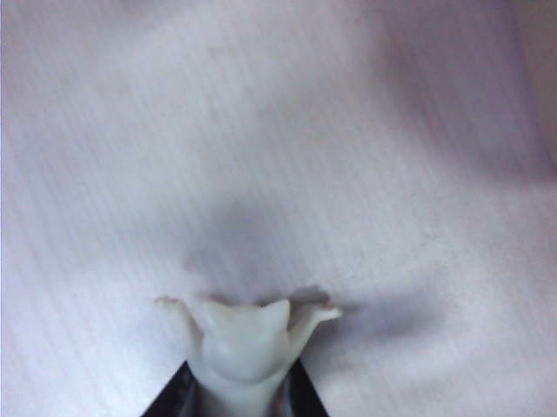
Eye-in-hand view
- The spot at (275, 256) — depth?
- 95 mm.
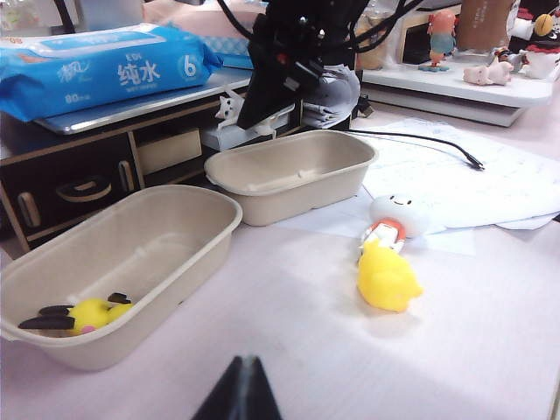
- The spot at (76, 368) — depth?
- 251 mm.
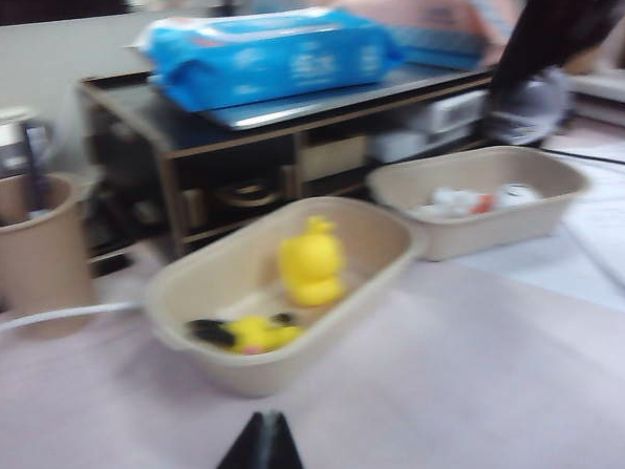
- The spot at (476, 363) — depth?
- 292 mm.
